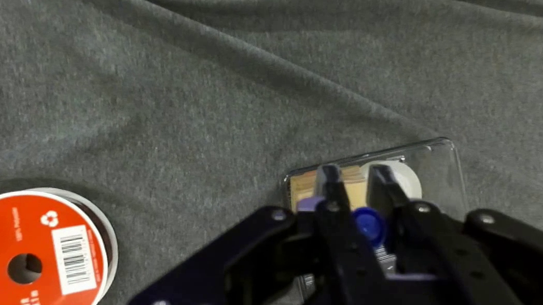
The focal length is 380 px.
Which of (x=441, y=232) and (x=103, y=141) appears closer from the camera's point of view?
(x=441, y=232)

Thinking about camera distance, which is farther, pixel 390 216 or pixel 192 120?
pixel 192 120

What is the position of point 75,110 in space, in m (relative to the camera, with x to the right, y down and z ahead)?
(-0.136, -0.030, 0.272)

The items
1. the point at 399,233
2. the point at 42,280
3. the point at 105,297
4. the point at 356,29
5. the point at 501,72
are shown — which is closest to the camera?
the point at 399,233

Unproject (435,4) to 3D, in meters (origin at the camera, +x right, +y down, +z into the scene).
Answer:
(0.136, -0.123, 0.308)

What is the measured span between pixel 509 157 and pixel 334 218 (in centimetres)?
28.4

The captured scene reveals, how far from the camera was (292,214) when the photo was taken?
0.121m

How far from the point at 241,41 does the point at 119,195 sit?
0.466 feet

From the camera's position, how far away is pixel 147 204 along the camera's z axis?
0.913 ft

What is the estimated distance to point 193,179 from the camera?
0.933ft

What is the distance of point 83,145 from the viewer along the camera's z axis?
0.272 metres

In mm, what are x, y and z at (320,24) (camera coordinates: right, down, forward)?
(39, -101, 297)

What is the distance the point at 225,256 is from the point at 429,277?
53mm

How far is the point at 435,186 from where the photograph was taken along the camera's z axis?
314 mm

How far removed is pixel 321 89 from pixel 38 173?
209 mm

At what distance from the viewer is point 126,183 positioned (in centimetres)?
27.6

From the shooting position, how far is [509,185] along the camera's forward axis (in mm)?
329

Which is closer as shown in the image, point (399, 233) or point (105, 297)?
point (399, 233)

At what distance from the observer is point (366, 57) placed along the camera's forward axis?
0.305 m

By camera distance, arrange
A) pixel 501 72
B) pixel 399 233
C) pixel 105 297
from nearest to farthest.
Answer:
1. pixel 399 233
2. pixel 105 297
3. pixel 501 72

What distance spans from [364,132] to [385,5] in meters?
0.103

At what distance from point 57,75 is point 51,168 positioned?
0.064m

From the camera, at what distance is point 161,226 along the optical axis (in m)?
0.280
